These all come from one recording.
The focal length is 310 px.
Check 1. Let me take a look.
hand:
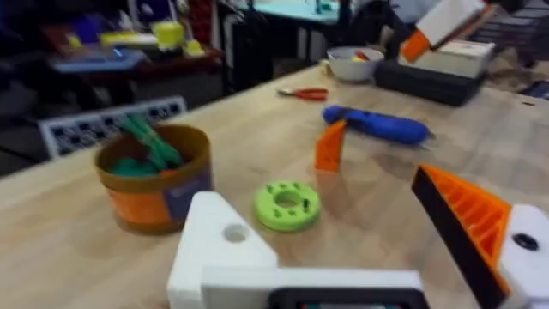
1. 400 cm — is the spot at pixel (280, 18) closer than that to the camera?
yes
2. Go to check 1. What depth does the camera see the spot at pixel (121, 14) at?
244.4 cm.
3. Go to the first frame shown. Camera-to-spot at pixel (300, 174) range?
Depth: 51.1 cm.
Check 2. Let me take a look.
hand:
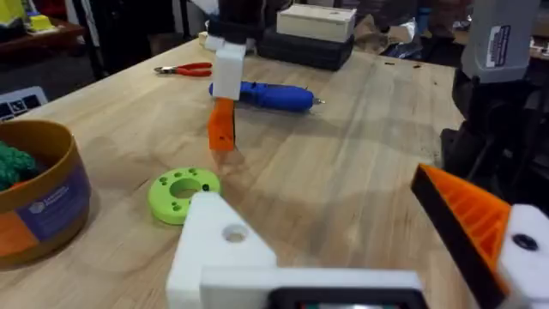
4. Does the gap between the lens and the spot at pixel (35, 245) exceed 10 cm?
yes
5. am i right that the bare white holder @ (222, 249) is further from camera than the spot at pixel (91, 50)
no
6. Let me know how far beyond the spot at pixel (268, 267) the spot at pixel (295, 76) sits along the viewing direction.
64.1 cm behind.
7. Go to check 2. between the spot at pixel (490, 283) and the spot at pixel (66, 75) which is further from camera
The spot at pixel (66, 75) is deeper.
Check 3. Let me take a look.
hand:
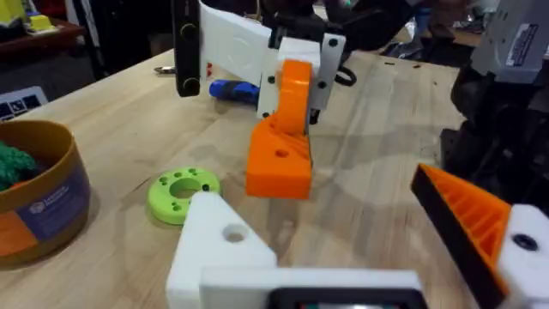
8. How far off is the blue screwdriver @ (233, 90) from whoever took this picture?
About 60.5 cm.
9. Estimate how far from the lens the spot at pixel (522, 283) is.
13.9 cm, roughly.
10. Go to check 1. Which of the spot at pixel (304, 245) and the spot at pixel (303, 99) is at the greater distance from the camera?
I'd go with the spot at pixel (303, 99).
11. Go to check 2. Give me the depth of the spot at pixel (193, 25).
286.6 cm, roughly.
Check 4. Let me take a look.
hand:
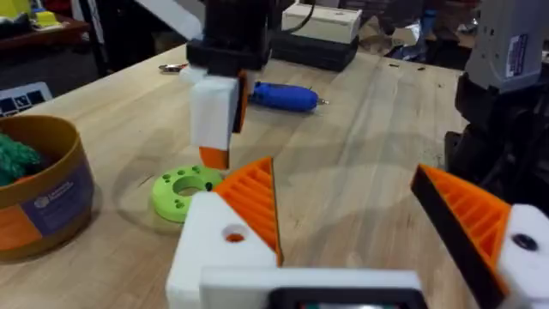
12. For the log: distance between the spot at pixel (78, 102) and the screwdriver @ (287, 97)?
It comes to 39.7 cm.
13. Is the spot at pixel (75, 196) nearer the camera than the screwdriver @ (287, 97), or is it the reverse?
Going with the spot at pixel (75, 196).
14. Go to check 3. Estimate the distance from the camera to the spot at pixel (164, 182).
The camera is 40.3 cm from the spot at pixel (164, 182).
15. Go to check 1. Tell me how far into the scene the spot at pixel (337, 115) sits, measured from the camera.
That's 64.0 cm.
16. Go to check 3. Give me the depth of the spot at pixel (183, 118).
It's 57.0 cm away.
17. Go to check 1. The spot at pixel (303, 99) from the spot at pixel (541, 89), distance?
About 119.4 cm, straight-line.
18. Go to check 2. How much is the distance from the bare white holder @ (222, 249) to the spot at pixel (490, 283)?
Just about 11.6 cm.
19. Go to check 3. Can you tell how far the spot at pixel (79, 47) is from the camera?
It's 344.5 cm away.
